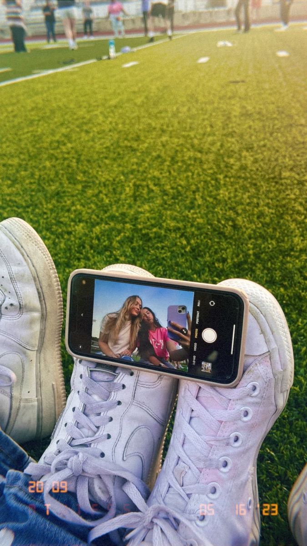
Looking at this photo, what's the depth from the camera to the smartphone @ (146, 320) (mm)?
approx. 471 millimeters

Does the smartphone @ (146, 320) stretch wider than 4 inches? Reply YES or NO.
NO

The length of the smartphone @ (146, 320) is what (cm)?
approx. 15.0 centimeters

